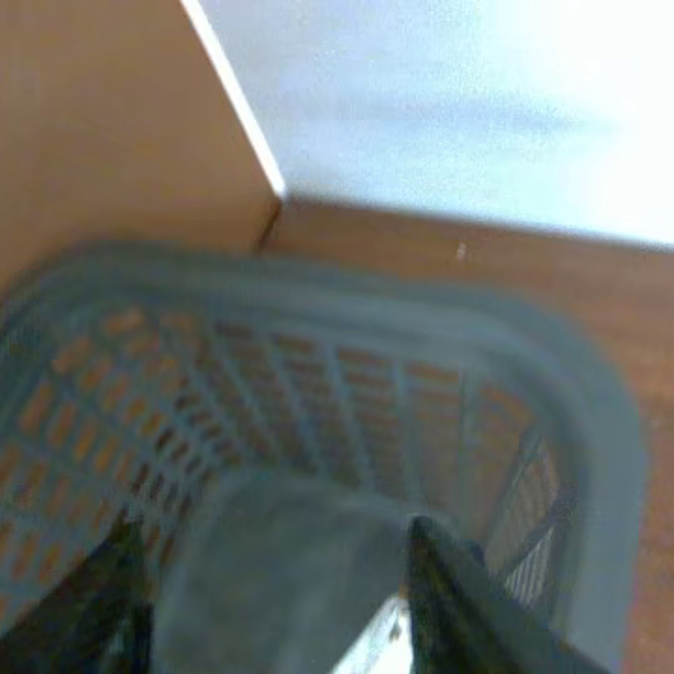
Q: What's the lateral misalignment of the grey basket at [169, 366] relative to the jaws? Answer in a sentence.
A: For the fingers to line up with the grey basket, the hand should shift 7.1 cm to the left.
Q: remaining TCP advance to the grey basket? Answer in a sentence.
A: The along-axis distance from the fingertips to the grey basket works out to 27.2 cm.
